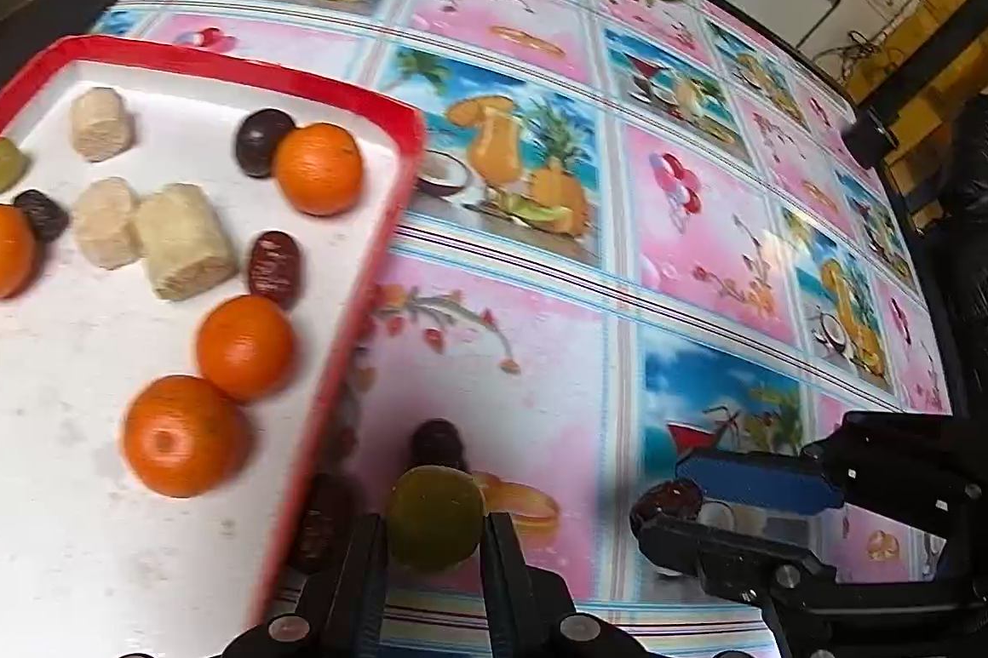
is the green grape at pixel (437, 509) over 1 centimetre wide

Yes

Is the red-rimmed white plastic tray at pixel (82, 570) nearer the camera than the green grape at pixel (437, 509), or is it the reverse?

Between the red-rimmed white plastic tray at pixel (82, 570) and the green grape at pixel (437, 509), the one that comes first in depth is the green grape.

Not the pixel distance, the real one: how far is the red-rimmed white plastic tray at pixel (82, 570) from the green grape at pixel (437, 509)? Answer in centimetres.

The red-rimmed white plastic tray at pixel (82, 570) and the green grape at pixel (437, 509) sit about 12.4 centimetres from each other.

